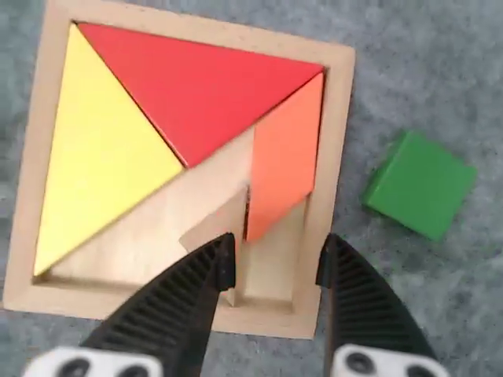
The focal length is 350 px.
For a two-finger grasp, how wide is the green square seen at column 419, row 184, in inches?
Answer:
1.5 inches
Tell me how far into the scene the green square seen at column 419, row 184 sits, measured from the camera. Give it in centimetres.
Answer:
15.0 centimetres
